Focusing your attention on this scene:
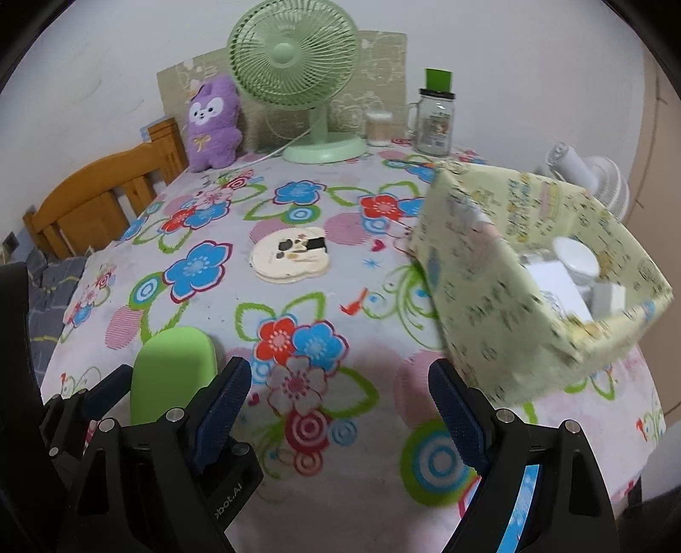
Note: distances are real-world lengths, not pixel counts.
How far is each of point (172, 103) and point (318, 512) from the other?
780mm

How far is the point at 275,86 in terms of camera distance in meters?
0.305

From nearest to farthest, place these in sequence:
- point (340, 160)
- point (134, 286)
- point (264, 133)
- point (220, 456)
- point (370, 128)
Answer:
point (220, 456) → point (134, 286) → point (340, 160) → point (370, 128) → point (264, 133)

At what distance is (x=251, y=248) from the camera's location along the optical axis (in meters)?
0.268

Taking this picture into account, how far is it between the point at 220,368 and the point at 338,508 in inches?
4.96

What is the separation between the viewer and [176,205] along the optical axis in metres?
0.376

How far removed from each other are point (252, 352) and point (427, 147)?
0.488 meters

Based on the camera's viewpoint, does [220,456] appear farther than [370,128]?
No

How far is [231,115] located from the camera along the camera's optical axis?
0.426 m

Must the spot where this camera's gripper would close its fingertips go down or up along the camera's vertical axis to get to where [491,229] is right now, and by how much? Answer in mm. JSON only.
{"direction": "up", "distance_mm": 66}

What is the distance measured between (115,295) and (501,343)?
14.51 inches

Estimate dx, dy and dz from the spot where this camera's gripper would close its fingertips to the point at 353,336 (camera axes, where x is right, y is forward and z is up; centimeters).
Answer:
(1.0, 6.0, 0.4)

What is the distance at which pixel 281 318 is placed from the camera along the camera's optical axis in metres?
0.204

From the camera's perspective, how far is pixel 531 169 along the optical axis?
0.589 meters

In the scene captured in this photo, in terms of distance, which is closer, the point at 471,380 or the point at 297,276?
the point at 471,380

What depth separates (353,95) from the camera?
0.479m

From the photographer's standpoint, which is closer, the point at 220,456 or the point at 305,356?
the point at 220,456

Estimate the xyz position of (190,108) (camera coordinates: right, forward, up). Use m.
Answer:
(-0.335, 0.411, 0.412)

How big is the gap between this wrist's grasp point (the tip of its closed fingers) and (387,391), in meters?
0.051

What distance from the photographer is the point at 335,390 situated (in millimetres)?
162

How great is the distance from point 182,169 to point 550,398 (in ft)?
2.560

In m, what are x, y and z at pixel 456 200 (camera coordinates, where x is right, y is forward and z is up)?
(0.069, 0.136, 0.054)

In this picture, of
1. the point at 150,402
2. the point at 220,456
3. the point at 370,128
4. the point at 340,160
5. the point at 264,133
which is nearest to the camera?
the point at 220,456

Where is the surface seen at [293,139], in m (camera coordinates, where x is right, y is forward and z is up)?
(-0.098, 0.498, 0.332)

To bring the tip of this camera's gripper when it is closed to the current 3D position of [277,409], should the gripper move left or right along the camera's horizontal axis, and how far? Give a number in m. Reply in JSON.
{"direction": "left", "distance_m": 0.040}

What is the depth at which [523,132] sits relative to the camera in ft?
1.657

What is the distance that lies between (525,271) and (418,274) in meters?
0.141
